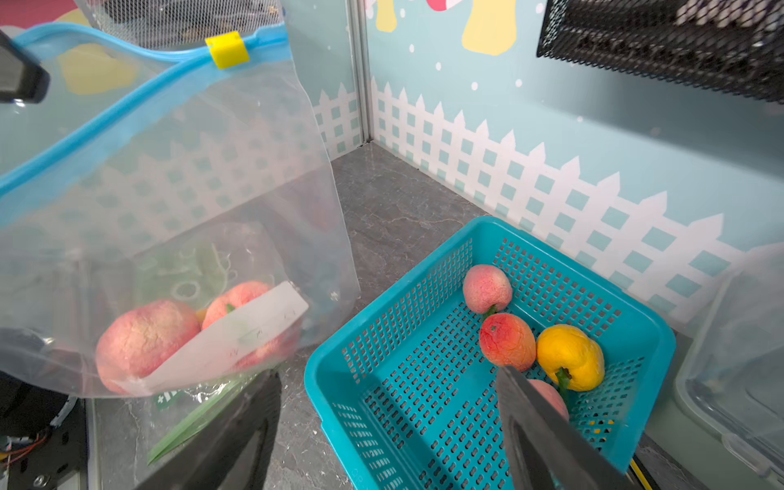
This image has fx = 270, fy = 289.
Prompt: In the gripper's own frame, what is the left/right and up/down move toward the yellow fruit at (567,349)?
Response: Right by 8.9 in; down by 7.2 in

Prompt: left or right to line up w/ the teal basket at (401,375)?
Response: Right

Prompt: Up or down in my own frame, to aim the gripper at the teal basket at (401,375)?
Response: Down

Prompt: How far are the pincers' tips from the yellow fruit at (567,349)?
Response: 13.6 in

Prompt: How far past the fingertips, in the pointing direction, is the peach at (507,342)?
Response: 7.8 in

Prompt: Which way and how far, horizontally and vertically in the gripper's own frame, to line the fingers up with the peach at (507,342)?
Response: Right by 6.1 in; down by 7.2 in

